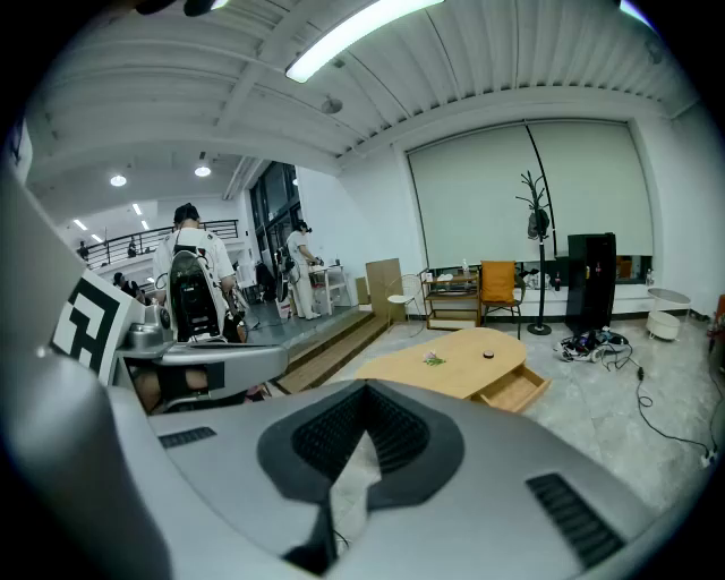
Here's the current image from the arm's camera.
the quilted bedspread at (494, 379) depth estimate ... No quilted bedspread in this image
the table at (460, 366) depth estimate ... 2.5ft
